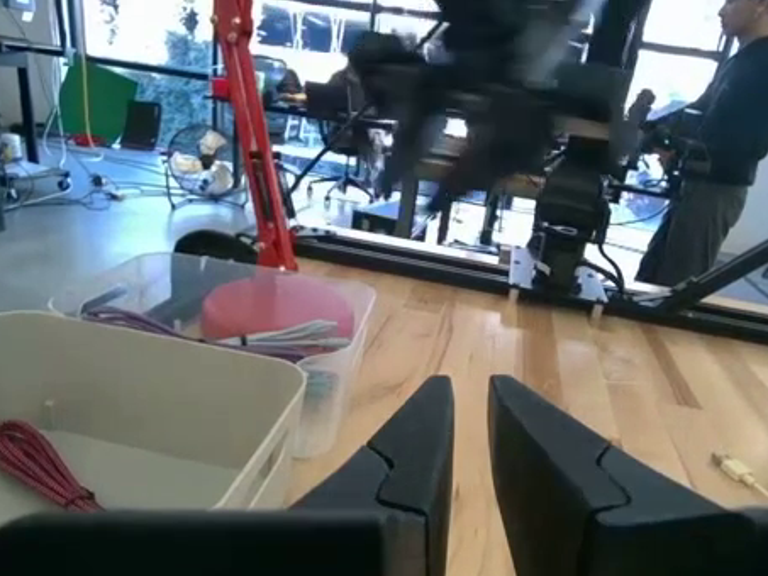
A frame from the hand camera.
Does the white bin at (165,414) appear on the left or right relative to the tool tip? left
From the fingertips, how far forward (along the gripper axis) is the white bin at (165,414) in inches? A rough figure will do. 8 inches
